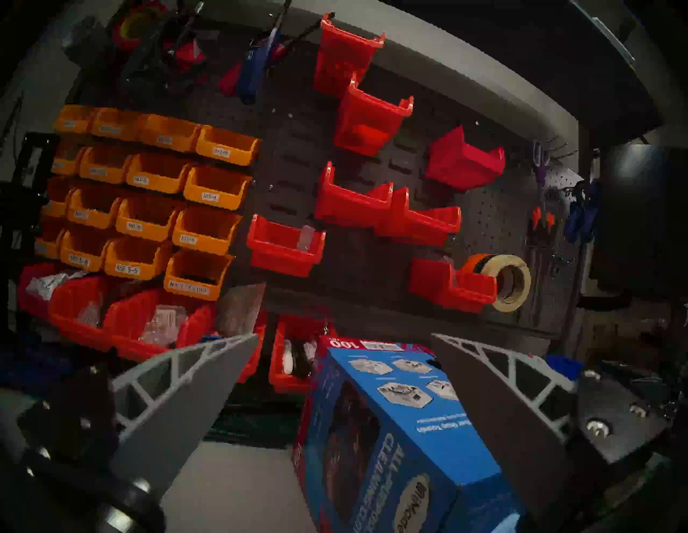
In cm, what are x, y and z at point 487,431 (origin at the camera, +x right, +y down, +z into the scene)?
(4.5, 5.0, 7.3)

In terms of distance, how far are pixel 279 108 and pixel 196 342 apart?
45.4 cm

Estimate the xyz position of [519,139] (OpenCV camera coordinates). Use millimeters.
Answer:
(473, -346, 631)

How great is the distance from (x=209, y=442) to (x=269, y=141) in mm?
518

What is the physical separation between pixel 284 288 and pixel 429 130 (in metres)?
0.475

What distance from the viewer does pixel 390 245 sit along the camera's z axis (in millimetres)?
562

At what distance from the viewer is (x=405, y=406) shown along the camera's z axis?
193 mm

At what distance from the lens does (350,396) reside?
0.229 metres

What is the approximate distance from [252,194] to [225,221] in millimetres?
75

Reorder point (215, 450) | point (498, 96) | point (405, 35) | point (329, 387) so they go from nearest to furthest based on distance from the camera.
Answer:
point (329, 387) < point (215, 450) < point (405, 35) < point (498, 96)

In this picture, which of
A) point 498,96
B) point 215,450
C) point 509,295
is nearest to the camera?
point 215,450

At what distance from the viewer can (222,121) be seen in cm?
47.1

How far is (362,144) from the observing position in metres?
0.472

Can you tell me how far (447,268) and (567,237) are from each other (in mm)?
487

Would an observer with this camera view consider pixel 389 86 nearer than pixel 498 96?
Yes

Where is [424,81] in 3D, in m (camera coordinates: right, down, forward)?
(0.230, -0.528, 0.675)

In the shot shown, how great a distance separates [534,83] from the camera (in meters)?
0.610

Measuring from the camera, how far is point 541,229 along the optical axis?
62.5 centimetres

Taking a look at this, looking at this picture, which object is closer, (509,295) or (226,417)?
(226,417)

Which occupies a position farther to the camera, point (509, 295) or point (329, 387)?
point (509, 295)

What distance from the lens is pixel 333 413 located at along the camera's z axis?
247 mm

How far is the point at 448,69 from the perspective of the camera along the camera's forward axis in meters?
0.690

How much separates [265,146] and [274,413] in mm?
494
